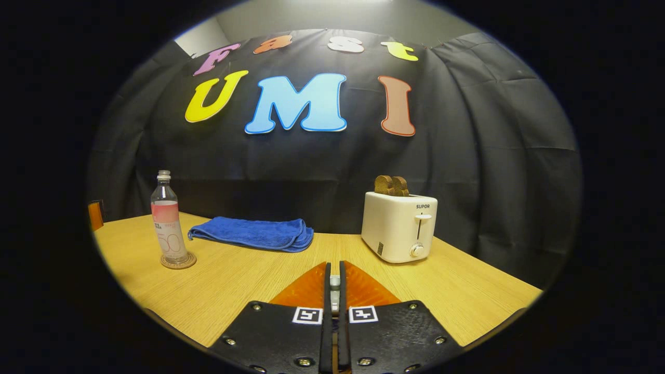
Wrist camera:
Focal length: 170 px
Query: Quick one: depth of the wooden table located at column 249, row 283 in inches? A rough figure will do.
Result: 9
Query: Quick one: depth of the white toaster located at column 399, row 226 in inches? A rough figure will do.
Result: 12
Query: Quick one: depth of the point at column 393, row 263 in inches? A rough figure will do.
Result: 13
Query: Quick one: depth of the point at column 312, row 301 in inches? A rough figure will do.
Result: 3
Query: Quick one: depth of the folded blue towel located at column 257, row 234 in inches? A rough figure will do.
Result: 16
